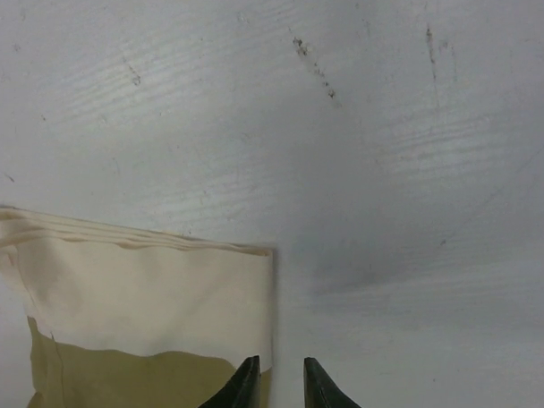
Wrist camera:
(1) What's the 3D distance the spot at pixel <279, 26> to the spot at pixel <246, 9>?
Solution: Roughly 13 millimeters.
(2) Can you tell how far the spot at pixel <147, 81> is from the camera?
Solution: Roughly 151 millimeters.
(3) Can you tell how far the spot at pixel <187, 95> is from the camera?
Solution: Roughly 152 millimeters.
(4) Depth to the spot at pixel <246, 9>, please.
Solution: Roughly 126 millimeters.
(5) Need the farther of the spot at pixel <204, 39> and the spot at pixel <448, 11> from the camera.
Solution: The spot at pixel <204, 39>.
